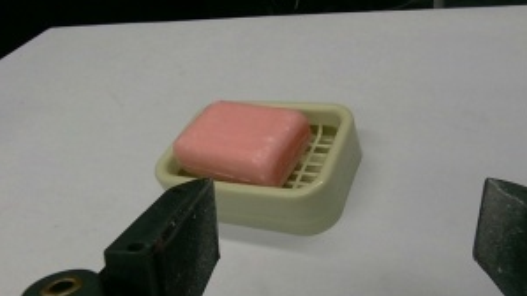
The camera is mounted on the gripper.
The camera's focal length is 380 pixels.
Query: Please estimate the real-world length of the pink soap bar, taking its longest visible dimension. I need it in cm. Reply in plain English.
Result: It's 8.0 cm long.
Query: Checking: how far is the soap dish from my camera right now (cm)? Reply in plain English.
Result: Close to 21.2 cm.
